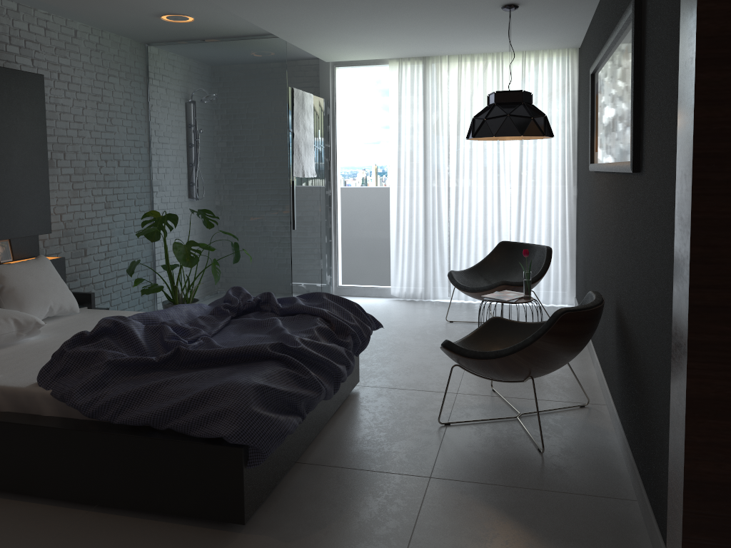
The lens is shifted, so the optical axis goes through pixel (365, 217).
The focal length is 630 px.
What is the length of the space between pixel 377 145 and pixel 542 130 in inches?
107

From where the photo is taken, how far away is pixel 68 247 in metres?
4.91

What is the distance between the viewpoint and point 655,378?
2280 mm

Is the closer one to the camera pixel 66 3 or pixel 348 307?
pixel 348 307

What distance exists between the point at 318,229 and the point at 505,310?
6.59 ft

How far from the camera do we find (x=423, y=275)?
21.4 ft

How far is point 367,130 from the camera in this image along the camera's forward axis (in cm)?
669

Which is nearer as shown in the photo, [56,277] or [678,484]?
[678,484]

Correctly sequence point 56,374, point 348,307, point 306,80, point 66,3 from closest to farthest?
point 56,374, point 348,307, point 66,3, point 306,80

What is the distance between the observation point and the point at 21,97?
4.19 metres

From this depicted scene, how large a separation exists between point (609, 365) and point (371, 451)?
1483 mm

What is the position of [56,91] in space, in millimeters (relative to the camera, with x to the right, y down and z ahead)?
(-2333, -953, 4765)

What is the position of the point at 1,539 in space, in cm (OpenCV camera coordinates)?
(-136, 120, 235)

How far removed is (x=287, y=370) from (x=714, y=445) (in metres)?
1.97

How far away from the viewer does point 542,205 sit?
20.3 ft

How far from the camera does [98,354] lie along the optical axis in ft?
9.01

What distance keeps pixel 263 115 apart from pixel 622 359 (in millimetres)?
3702

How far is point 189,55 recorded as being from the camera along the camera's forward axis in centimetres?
577

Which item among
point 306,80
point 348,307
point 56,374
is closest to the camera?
point 56,374

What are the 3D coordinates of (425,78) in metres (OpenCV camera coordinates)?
(0.60, -1.40, 6.33)

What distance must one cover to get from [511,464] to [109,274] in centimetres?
384

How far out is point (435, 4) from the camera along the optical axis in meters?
4.30
